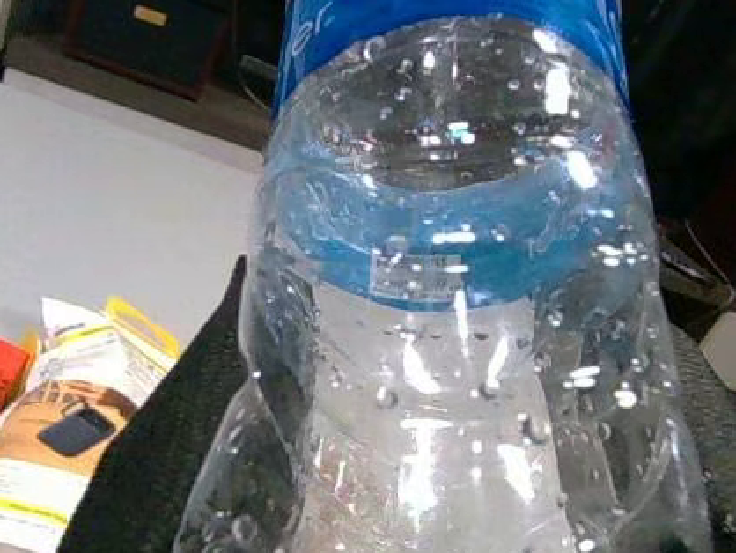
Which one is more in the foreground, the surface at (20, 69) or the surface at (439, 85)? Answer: The surface at (439, 85)
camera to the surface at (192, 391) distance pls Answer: ~7.1 cm
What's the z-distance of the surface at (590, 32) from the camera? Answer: ~7.6 cm
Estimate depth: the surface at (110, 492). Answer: ~6.6 cm
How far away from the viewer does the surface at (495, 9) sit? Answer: ~7.3 cm
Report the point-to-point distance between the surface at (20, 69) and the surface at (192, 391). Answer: ~122.0 cm
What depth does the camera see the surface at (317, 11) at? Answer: ~8.3 cm
